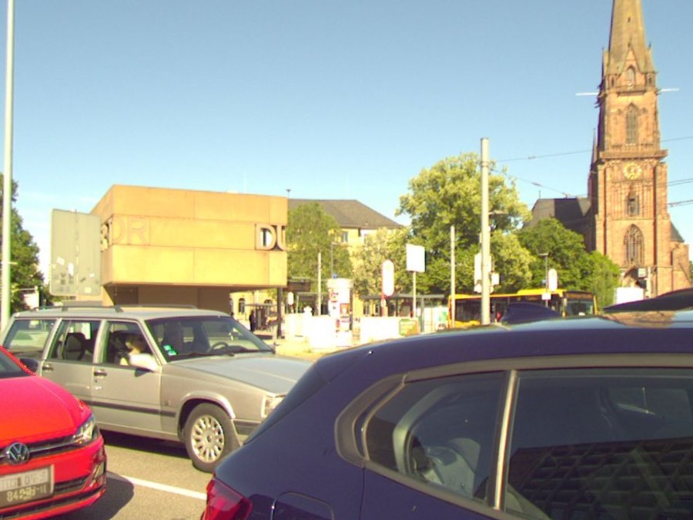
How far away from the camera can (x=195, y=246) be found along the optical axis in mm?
38838

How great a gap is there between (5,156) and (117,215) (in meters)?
21.6

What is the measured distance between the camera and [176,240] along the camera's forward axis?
126 ft

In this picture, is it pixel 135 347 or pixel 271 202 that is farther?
pixel 271 202

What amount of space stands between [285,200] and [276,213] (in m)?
0.82

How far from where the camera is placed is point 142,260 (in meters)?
37.6

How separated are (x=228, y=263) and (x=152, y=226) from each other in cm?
429

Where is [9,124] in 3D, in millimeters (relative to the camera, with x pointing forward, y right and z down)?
(16218, -7179, -2815)

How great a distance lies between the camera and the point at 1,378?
5255 millimetres

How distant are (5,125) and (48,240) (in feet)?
11.4

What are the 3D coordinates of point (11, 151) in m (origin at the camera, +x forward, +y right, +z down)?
(16.22, -7.16, -2.25)

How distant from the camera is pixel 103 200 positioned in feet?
133

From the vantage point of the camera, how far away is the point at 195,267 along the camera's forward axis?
3880cm

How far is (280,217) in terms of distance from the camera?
40.9m

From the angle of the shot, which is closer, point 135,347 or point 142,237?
point 135,347

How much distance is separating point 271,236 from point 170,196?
562 cm

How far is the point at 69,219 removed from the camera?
14.7 meters

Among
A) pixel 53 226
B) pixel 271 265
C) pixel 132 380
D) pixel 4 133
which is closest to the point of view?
pixel 132 380

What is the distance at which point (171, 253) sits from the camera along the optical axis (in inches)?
1505

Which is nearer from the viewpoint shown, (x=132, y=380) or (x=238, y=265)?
(x=132, y=380)

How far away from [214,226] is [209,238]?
0.65 metres

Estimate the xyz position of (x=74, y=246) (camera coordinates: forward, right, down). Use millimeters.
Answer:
(14748, -5291, -262)

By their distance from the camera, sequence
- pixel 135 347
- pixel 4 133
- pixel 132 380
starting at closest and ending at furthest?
pixel 132 380 → pixel 135 347 → pixel 4 133
